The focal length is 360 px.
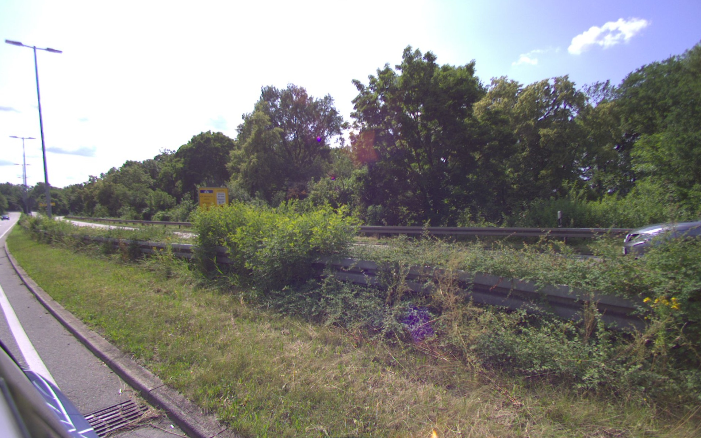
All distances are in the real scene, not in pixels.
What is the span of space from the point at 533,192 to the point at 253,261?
34188 mm

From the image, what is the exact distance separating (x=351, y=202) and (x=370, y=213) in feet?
15.8

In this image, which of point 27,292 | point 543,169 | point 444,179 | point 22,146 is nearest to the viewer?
point 27,292

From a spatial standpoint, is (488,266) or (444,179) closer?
(488,266)

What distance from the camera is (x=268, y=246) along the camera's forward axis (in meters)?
5.14

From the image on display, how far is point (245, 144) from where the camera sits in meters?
46.0

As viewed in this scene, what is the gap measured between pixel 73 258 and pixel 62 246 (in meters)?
3.24

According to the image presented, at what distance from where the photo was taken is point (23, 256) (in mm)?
13108

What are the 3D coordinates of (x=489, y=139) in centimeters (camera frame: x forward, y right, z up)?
(1681, 668, 352)

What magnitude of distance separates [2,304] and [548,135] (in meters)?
33.2

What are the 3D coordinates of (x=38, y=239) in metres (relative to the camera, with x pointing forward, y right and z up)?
(20.14, -16.93, -1.18)

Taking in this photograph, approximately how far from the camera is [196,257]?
6.67m

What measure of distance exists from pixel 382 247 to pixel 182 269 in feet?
14.2

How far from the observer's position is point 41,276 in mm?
8940

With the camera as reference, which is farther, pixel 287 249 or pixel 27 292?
pixel 27 292

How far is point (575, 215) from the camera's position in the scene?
46.2ft

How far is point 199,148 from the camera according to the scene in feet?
228

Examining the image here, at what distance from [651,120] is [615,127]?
3.85 meters

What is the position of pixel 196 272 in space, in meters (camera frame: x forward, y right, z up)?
(7.29, -2.98, -1.05)

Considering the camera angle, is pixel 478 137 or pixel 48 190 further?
pixel 48 190

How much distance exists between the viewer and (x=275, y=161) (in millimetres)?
40556

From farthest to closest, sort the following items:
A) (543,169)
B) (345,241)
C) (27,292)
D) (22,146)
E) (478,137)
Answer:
(22,146) > (543,169) > (478,137) > (27,292) > (345,241)

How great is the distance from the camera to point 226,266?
270 inches
